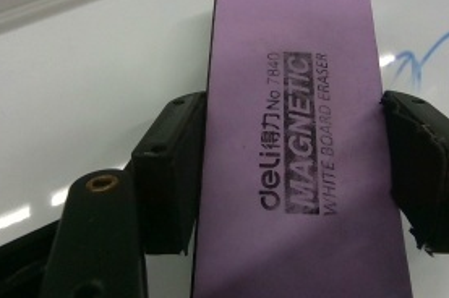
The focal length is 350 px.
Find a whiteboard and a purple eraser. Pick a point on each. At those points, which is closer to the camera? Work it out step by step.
Whiteboard: at (42, 97), depth ≈ 13.2 cm
Purple eraser: at (300, 240), depth ≈ 7.7 cm
Comparison: 7.7 < 13.2
Closer to the camera: purple eraser
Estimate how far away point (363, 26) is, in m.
0.100
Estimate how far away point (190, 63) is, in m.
0.138
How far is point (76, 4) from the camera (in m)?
0.149
